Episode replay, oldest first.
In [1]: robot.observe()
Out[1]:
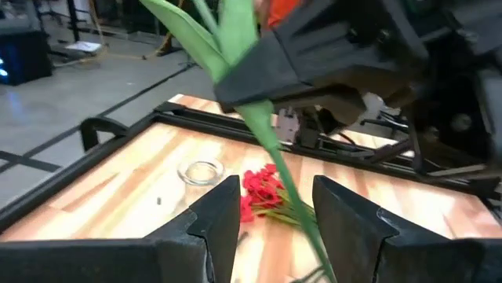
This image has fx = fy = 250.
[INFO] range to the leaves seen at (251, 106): 11.4 centimetres
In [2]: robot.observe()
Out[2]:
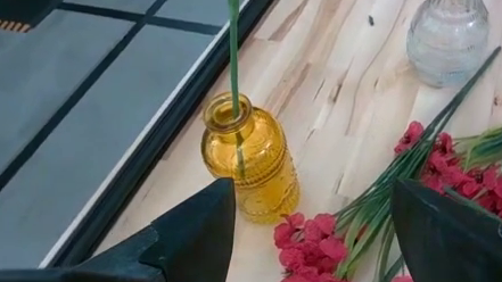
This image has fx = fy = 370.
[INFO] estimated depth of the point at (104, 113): 175.4 centimetres
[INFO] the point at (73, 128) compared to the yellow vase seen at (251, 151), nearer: The yellow vase seen at (251, 151)
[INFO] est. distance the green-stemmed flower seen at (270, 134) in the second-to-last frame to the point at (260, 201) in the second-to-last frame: 29.2 centimetres
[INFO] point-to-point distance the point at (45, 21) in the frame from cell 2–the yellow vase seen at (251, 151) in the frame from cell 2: 256.3 centimetres
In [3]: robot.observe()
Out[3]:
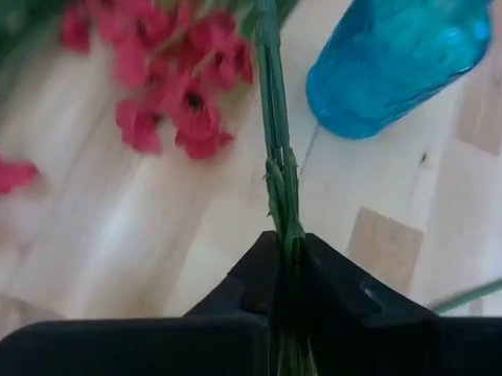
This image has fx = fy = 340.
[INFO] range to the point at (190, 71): 19.2 centimetres
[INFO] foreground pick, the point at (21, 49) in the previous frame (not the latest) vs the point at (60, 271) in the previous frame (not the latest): The point at (60, 271) in the previous frame (not the latest)
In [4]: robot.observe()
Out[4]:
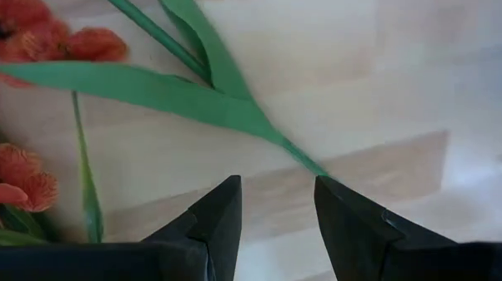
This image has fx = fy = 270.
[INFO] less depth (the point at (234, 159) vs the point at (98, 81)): The point at (98, 81)
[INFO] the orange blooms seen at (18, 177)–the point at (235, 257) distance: 9.3 centimetres
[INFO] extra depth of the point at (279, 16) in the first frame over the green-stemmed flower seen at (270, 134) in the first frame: 112.1 centimetres
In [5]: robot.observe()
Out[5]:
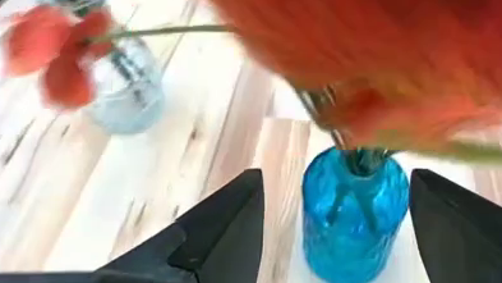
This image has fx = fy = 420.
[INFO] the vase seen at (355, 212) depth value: 22.8 centimetres
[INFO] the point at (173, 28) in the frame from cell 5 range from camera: 47.6 centimetres
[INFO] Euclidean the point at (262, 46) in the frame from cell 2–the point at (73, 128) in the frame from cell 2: 151.8 centimetres
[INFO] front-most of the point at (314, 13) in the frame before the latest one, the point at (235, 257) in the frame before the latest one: The point at (235, 257) in the frame before the latest one
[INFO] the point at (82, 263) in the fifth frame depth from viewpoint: 31.6 centimetres
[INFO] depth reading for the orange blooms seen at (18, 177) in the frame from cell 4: 10.8 centimetres
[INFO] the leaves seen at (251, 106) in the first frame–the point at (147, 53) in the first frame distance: 457.9 centimetres
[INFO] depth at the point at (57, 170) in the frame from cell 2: 162.4 centimetres
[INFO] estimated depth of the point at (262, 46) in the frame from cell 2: 47.3 centimetres
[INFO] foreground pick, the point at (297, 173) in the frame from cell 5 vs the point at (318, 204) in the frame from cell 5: The point at (318, 204) in the frame from cell 5
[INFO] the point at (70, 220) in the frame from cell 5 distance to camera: 33.9 centimetres
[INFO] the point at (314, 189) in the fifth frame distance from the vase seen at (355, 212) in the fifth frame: 2.7 centimetres
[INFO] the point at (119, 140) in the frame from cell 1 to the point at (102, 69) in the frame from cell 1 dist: 343.2 centimetres
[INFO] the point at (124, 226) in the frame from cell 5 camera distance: 33.1 centimetres
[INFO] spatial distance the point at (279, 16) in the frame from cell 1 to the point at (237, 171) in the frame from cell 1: 101.7 centimetres
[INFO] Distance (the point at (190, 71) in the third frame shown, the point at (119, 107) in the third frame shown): 4.4 centimetres
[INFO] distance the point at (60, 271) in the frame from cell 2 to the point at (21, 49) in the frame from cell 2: 263.2 centimetres
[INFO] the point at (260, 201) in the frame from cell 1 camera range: 39.2 centimetres
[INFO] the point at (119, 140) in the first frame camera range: 50.3 centimetres
